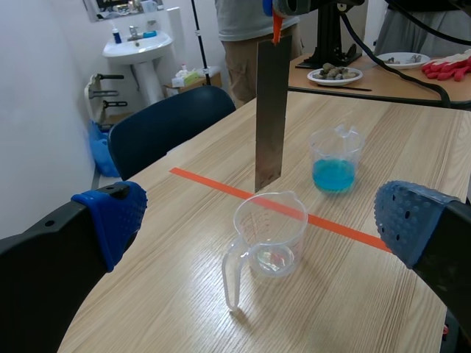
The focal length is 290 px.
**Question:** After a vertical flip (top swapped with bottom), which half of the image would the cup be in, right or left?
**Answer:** right

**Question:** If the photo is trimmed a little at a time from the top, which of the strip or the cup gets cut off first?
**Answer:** the cup

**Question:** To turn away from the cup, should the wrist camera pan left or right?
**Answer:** left

